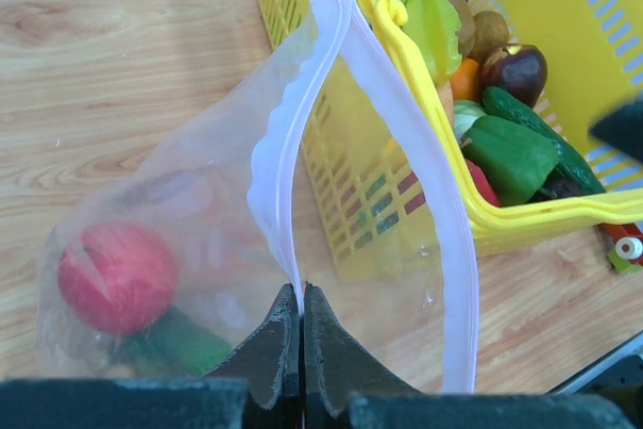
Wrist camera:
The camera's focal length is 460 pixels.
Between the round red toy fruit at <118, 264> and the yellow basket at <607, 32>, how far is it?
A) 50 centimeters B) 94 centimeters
A
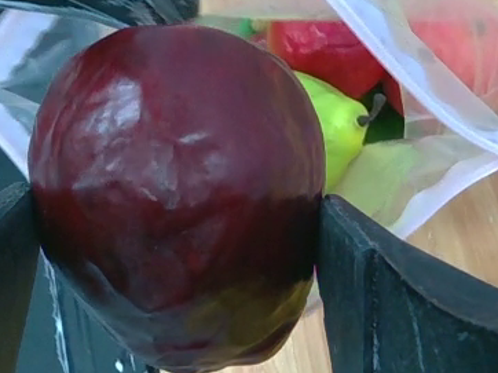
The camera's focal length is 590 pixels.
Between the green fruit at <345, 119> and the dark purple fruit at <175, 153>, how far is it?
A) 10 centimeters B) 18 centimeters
B
